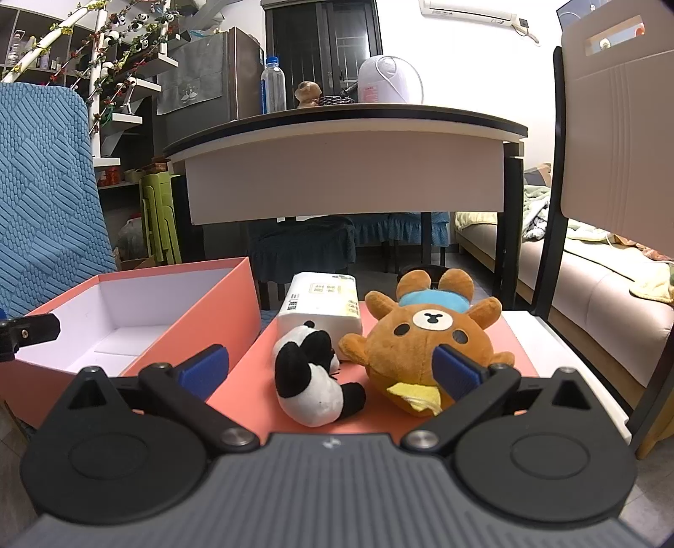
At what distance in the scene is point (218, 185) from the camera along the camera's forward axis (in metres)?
0.60

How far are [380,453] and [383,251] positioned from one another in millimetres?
2117

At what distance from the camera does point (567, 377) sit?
0.07m

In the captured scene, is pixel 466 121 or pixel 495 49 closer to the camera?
pixel 466 121

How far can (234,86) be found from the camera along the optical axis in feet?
5.27

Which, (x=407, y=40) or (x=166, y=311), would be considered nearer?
(x=166, y=311)

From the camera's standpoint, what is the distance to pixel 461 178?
0.55 m

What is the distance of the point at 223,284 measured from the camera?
0.35 meters

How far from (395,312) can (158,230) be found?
5.535ft

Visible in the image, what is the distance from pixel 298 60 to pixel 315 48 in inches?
6.76

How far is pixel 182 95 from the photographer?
1.64 m

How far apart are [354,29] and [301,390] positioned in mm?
2710

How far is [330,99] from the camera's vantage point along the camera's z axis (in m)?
0.59

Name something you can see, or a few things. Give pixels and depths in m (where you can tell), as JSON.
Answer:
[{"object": "panda toy", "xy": [312, 380], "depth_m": 0.220}, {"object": "white tissue pack", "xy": [322, 306], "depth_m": 0.326}, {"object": "pink lid-like sheet", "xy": [244, 380], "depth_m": 0.297}, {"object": "brown bear toy", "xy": [426, 346]}]

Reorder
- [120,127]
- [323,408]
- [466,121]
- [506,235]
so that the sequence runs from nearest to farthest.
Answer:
[323,408]
[466,121]
[506,235]
[120,127]

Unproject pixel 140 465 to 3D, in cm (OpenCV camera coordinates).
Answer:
(-3.4, 3.5, 4.1)

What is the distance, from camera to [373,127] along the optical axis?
45.9 centimetres

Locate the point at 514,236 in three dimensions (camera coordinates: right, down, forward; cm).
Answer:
(39.2, -7.7, 58.1)
